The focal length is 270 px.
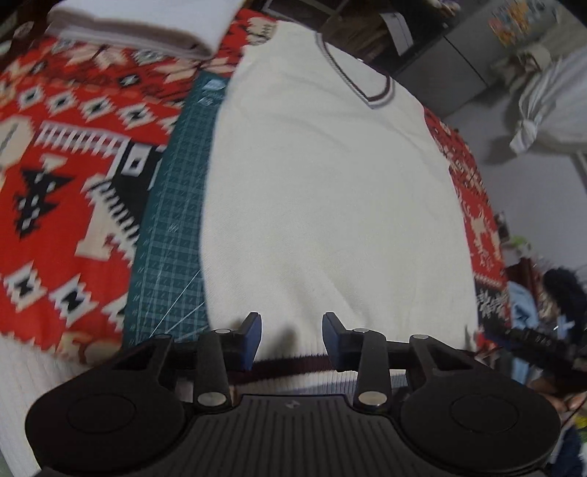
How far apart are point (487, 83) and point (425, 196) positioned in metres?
1.675

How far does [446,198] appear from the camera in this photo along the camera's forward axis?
40.1 centimetres

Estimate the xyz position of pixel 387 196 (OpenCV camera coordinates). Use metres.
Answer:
(0.114, -0.072, 0.313)

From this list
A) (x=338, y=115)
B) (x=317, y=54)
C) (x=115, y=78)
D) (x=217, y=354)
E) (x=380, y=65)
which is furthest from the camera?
(x=380, y=65)

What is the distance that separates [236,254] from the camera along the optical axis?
197 mm

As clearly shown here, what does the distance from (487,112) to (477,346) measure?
5.614 feet

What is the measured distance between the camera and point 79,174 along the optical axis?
0.516 feet

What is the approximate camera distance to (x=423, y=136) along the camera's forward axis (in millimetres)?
447

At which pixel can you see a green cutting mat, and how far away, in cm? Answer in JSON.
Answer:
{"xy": [172, 235], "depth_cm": 18.5}

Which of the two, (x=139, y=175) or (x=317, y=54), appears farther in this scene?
(x=317, y=54)

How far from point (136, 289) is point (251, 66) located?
0.280 m

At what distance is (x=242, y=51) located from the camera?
0.275 metres

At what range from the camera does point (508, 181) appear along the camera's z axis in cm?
115.2

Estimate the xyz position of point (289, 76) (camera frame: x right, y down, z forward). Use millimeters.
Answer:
(-6, -232, 301)

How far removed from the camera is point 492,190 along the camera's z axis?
125.4 centimetres

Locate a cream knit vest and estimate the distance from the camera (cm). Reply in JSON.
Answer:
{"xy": [330, 205], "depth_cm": 25.7}

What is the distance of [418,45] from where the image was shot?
1127 mm

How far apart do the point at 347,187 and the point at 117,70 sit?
283mm

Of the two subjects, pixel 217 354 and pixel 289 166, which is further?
pixel 289 166
